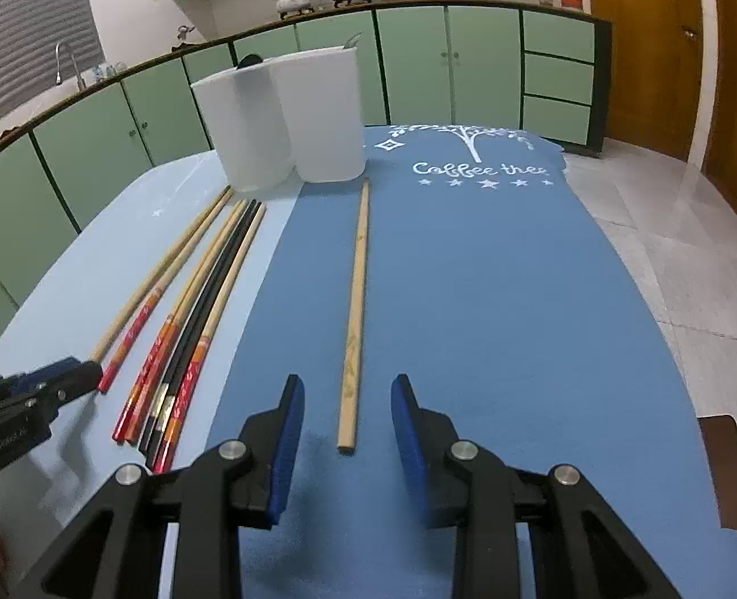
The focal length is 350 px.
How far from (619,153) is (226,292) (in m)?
2.25

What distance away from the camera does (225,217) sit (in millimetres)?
289

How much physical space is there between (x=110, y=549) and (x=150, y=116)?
1821 mm

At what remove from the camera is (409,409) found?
9.9 centimetres

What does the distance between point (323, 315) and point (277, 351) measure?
3.3cm

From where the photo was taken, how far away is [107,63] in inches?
49.82

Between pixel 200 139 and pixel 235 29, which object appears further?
pixel 235 29

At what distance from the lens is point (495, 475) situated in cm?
6.8

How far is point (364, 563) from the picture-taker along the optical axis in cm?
10.0

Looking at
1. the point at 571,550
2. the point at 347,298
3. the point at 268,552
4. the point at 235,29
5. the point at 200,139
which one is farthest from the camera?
the point at 235,29

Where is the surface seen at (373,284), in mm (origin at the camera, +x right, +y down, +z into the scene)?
(3, -9, 203)

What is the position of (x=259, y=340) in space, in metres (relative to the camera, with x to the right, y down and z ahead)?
(-0.059, 0.022, 0.182)

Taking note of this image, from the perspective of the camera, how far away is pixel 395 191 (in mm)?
282

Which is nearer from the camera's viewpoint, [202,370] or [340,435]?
[340,435]

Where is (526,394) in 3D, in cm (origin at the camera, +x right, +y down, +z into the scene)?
(7.2, 4.3, 14.2)

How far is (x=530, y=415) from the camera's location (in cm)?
13.5

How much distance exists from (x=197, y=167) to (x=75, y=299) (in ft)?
0.82

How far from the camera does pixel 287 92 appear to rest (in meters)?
0.25

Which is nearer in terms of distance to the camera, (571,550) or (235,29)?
(571,550)

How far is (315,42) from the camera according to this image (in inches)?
59.31

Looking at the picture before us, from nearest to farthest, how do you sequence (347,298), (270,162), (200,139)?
(347,298), (270,162), (200,139)

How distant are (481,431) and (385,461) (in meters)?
0.04

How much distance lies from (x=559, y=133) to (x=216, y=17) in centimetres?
262.0
